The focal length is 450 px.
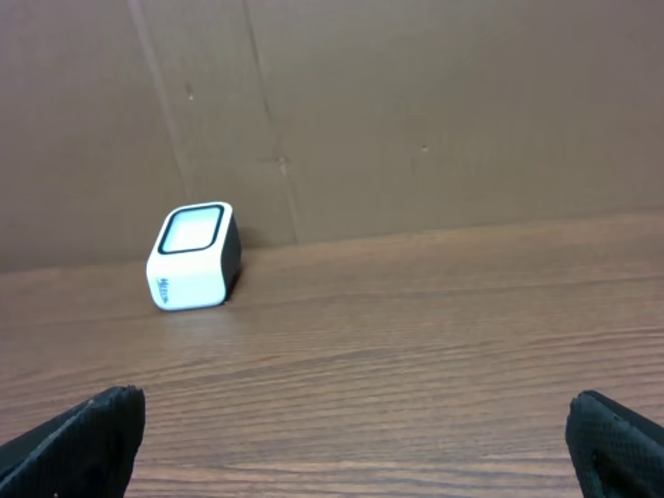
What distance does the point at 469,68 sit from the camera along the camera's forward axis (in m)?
0.530

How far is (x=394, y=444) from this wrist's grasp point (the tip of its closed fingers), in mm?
240

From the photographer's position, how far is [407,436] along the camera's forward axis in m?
0.313

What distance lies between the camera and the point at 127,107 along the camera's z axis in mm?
612

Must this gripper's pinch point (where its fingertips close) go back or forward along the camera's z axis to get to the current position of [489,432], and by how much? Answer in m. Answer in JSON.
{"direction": "forward", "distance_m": 0.209}

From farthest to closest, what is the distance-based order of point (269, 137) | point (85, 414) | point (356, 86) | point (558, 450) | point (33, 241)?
point (33, 241) > point (269, 137) > point (356, 86) > point (558, 450) > point (85, 414)

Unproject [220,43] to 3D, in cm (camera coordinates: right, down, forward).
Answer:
(-13.7, -25.4, 55.9)

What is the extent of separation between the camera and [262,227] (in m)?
0.661

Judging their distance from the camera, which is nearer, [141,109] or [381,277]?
[381,277]

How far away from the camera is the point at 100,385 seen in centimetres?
43.2

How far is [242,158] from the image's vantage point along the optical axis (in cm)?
61.9

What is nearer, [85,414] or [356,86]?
[85,414]

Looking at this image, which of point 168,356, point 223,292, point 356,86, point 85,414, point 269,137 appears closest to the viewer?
point 85,414

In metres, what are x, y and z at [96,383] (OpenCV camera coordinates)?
(-0.223, 0.128, 0.436)

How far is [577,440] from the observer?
3.49 inches

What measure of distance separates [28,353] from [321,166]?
0.405 meters

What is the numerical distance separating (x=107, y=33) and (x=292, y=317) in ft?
1.408

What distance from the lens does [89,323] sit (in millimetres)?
549

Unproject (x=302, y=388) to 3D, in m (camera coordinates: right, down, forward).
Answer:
(-0.024, 0.117, 0.380)

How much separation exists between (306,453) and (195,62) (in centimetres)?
48.3

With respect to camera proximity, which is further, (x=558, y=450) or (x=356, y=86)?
(x=356, y=86)

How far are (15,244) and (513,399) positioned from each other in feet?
2.529

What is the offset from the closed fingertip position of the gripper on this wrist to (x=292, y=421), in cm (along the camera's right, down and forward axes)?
(-3.5, 9.8, 25.2)

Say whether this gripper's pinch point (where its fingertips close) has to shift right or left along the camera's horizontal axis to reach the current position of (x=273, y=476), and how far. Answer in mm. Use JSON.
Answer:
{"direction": "left", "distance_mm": 44}

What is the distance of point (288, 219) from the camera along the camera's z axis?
64.9 centimetres

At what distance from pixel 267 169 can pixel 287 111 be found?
8.4 centimetres

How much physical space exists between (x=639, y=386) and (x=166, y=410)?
0.371m
